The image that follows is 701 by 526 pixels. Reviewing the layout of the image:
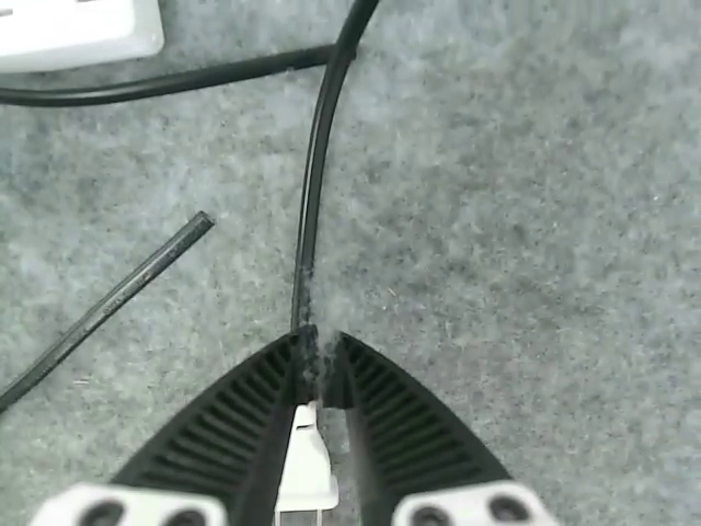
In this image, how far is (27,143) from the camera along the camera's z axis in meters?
0.141

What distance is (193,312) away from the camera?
0.149 m

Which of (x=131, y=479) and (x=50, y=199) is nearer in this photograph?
(x=131, y=479)

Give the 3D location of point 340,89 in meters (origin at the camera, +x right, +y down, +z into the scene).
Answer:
(-0.002, -0.047, 0.138)

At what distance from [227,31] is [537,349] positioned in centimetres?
12.9

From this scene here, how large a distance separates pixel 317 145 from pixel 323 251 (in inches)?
1.21

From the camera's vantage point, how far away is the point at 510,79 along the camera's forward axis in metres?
0.139

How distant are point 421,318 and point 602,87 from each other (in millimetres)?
83

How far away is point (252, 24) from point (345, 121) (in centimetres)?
3.6

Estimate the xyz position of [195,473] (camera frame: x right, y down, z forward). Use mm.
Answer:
(-25, 35, 82)

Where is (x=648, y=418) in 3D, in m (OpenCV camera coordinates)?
(0.095, 0.050, 0.157)

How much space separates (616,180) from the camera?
14.4 cm

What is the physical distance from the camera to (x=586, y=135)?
0.142 m

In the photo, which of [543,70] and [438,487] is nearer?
[438,487]

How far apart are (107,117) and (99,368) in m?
0.074

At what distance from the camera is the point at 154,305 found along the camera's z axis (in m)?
0.149

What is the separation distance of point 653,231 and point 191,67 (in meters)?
0.141

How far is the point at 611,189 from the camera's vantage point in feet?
0.475

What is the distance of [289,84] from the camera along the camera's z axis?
0.453 ft

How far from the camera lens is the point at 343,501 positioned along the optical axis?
0.159m
